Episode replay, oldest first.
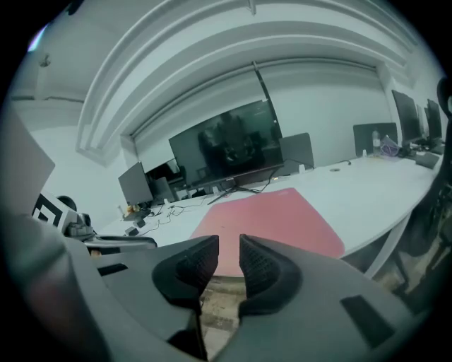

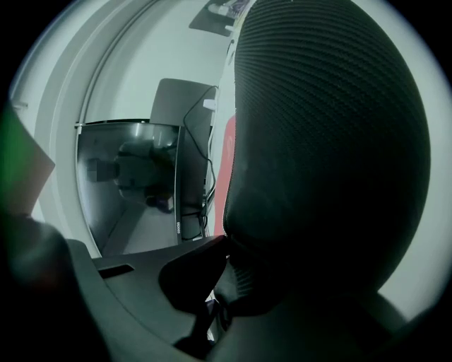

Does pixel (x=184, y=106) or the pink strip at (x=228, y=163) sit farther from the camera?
pixel (x=184, y=106)
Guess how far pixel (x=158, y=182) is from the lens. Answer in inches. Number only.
10.8
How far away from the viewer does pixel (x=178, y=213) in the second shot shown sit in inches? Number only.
12.4
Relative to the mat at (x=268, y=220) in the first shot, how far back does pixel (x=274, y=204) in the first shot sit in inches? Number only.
3.2
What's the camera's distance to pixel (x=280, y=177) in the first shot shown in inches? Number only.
27.0
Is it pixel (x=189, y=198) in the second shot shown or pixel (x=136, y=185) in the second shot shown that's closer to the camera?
pixel (x=136, y=185) in the second shot shown
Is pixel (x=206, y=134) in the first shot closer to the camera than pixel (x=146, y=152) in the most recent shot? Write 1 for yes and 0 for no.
0
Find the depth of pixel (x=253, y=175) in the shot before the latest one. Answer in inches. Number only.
28.4
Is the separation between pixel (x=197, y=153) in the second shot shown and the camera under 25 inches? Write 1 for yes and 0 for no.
1
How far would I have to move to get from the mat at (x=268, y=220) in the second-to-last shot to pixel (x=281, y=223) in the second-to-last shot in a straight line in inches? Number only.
1.7
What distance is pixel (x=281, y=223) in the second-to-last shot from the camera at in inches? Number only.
11.7
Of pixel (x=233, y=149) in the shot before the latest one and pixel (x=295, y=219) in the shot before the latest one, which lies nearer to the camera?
pixel (x=295, y=219) in the shot before the latest one
